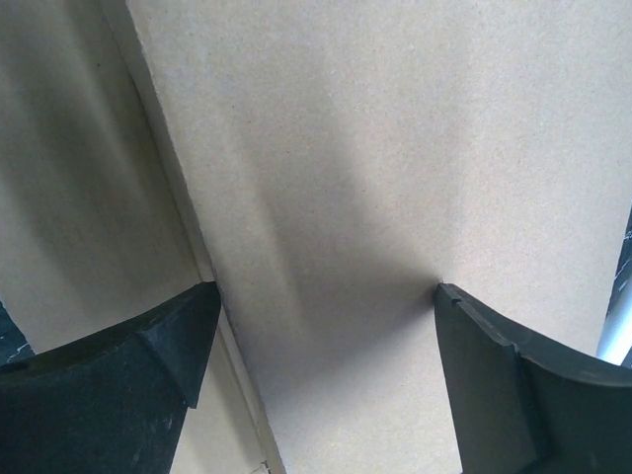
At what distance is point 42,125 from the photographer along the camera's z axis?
0.127 m

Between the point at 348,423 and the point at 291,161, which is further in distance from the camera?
the point at 348,423

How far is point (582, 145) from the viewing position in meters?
0.143

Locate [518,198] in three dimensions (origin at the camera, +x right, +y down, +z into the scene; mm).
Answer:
(69, -13, 140)

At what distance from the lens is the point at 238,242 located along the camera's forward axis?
0.355 ft

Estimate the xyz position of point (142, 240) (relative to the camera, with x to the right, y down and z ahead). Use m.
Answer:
(-0.059, 0.001, 0.151)

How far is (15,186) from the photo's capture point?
0.428 ft

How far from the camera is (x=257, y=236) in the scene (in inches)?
4.31

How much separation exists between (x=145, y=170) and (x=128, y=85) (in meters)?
0.026

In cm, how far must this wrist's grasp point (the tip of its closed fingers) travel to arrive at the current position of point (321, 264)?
3.1

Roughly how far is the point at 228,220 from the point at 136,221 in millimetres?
58

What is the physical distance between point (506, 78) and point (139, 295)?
14.1cm

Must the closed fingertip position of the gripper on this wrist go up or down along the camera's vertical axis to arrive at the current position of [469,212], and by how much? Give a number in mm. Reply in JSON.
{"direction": "up", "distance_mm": 27}

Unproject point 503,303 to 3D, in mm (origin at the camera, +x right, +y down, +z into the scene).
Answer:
(73, 26, 161)

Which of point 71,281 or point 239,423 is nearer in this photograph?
point 71,281

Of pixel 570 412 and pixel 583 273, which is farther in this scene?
pixel 583 273

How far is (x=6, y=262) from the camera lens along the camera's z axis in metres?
0.138

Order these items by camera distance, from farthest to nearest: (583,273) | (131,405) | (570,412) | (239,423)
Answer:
(239,423) → (583,273) → (131,405) → (570,412)

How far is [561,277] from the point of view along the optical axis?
0.170 meters

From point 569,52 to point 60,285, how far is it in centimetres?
17.7

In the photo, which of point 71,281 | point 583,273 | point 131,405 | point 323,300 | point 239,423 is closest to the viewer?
point 131,405

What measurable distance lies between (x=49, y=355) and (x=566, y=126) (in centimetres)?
15.5

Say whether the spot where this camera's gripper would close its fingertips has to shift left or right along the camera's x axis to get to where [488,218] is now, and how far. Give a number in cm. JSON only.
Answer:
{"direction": "right", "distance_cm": 5.4}

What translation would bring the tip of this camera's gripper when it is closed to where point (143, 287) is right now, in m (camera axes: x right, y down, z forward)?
(-0.064, -0.001, 0.008)

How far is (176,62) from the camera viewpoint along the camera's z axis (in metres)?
0.087

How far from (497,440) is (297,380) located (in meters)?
0.064

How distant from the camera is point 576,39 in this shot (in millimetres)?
123
